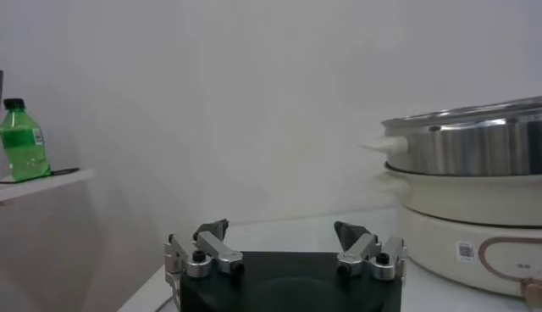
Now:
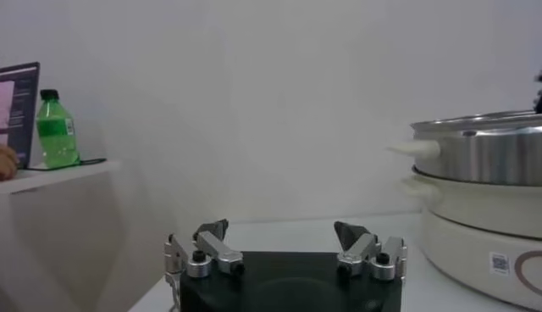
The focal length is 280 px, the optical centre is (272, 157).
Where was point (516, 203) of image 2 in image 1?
[478, 193]
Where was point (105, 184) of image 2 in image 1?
[80, 194]
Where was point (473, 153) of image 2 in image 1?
[439, 147]
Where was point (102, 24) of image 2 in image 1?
[69, 28]
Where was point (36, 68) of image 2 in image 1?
[1, 75]
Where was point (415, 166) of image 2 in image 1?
[387, 162]
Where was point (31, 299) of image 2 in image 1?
out of view
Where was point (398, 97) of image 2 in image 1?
[371, 95]
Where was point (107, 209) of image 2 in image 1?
[84, 220]
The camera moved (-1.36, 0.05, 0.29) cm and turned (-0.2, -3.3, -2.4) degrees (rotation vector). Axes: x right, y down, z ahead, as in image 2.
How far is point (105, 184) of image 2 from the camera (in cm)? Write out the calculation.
Match in image 1: (80, 194)
Lens distortion: small
With the camera's turn undone = (80, 194) rotated by (0.2, 3.3, 2.4) degrees = (102, 184)
Shift in x = 102 − 105 = -3 px, too small to triangulate
Estimated depth ≈ 80.2 cm
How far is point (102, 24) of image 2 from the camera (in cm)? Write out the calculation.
Match in image 1: (69, 28)
Lens distortion: small
With the camera's turn undone = (69, 28) rotated by (0.2, 3.3, 2.4) degrees = (98, 24)
Shift in x = 98 − 102 = -4 px, too small to triangulate
Estimated depth ≈ 73.0 cm
